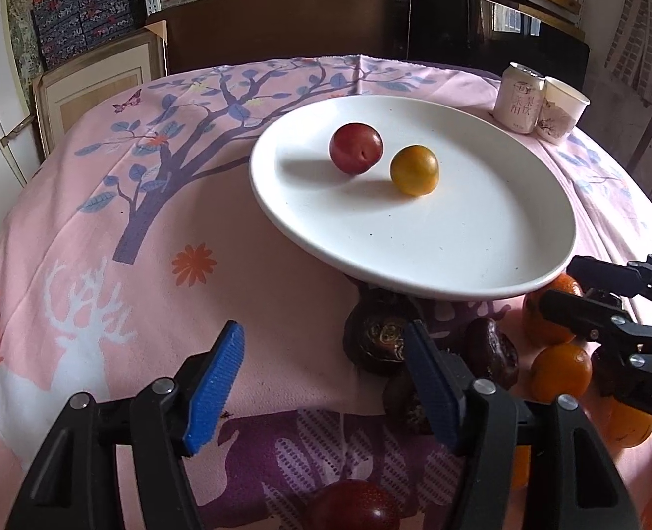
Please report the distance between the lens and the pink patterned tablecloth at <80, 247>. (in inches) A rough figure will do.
Its depth is about 7 in.
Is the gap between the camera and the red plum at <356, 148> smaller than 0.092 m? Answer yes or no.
no
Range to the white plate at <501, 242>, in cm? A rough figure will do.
Looks like 20 cm.
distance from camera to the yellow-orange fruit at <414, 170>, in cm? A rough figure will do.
20 cm.
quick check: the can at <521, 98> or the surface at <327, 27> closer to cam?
That's the can at <521, 98>.
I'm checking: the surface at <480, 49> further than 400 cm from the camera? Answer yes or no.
no
